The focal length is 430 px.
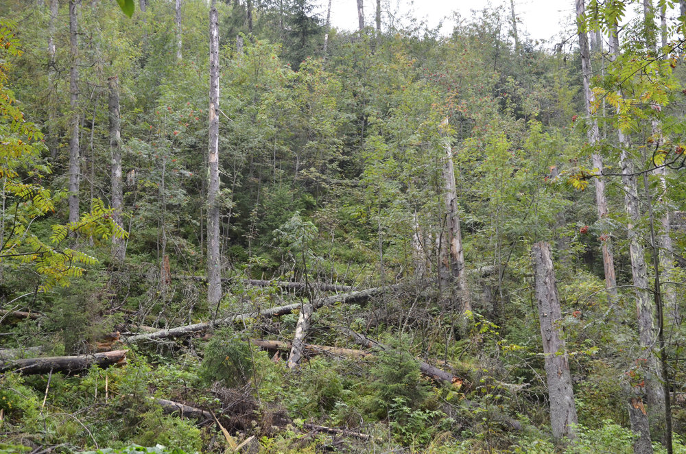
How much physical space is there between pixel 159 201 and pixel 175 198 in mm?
530

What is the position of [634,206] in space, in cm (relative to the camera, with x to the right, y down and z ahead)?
(574, -41, 852)

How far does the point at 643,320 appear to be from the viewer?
7.43 meters

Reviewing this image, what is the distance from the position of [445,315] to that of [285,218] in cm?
638

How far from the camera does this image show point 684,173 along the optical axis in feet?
13.1

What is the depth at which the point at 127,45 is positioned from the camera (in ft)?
45.0

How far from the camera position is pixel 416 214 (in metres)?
11.1

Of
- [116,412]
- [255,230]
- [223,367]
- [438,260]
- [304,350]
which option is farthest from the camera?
[255,230]

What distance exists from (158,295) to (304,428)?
6505 mm

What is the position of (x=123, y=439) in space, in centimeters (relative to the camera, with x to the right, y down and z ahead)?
(-257, 250, 508)

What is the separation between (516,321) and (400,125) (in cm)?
635

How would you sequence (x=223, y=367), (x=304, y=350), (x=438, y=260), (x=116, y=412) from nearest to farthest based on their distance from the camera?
1. (x=116, y=412)
2. (x=223, y=367)
3. (x=304, y=350)
4. (x=438, y=260)

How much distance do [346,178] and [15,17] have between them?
39.0 ft

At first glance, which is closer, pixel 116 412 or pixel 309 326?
pixel 116 412

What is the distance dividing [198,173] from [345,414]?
37.9ft

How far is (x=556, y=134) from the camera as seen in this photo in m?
11.7

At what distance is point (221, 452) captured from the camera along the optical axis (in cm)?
504

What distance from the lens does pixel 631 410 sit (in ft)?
19.1

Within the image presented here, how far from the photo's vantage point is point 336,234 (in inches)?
637

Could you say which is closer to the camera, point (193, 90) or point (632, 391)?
point (632, 391)

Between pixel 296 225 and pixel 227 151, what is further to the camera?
pixel 227 151

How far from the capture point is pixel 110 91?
1302cm

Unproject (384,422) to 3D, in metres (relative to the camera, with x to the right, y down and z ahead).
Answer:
(0.62, 2.92, 6.48)
